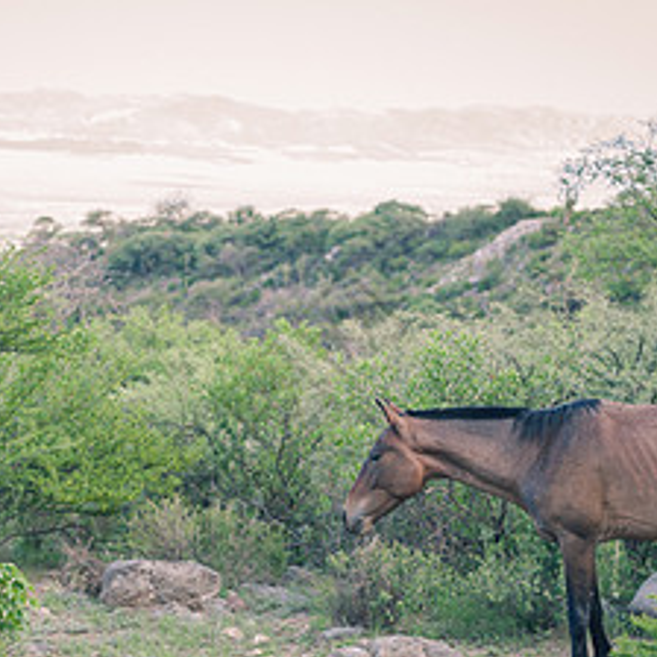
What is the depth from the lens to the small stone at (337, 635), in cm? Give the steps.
Edge pixels: (318, 635), (362, 632)
Physical size across the view ≈ 34.8 cm
Size in pixels = √((362 - 318)² + (635 - 632)²) = 44 px
Focal length ≈ 1150 px
Distance from the camera = focal length × physical size / size in pixels = 1150 × 34.8 / 44 = 909.5 cm
